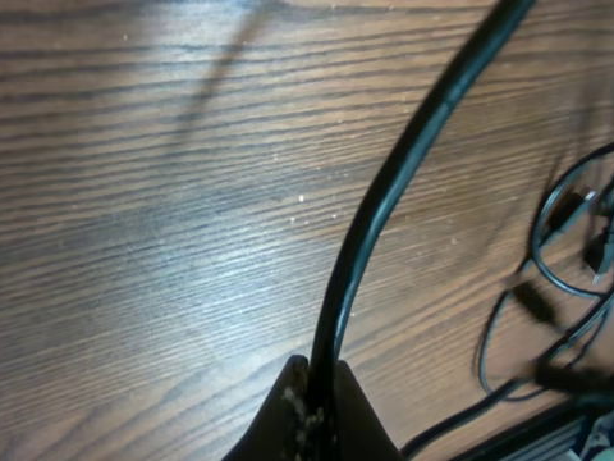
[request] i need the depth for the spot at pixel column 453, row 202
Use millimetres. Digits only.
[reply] 213
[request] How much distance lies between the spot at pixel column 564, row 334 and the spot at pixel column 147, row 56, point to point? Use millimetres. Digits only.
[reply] 352
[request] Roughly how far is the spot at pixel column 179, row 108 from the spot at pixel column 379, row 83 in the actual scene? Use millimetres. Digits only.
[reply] 79
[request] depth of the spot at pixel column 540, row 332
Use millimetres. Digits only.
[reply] 310
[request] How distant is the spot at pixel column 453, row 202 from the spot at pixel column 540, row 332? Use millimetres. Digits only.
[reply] 169
